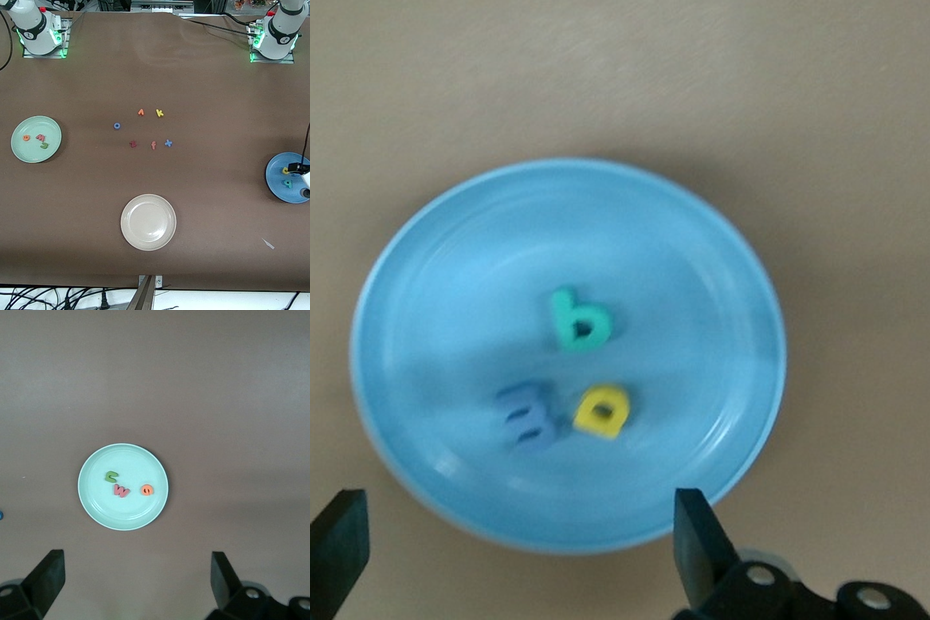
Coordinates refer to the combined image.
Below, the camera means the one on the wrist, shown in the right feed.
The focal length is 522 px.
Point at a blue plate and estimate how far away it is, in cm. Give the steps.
Position in the image: (458, 245)
Endpoints: (351, 357), (785, 357)
Size in the image = 785 − 351 = 434 px
True size ≈ 19.5 cm
Distance from the camera = focal length × true size ÷ size in the image = 522 × 19.5 ÷ 434 = 23.5 cm
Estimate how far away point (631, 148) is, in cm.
22.7
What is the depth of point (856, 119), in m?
0.220
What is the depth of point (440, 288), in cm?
24.2
